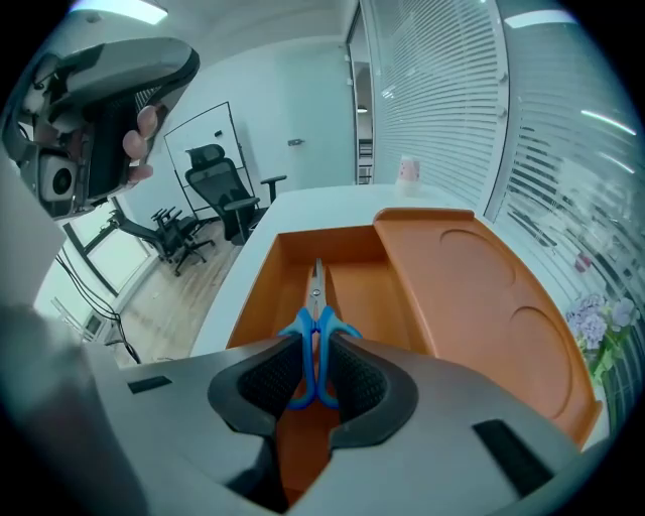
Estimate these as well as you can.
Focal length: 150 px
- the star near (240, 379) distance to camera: No star visible
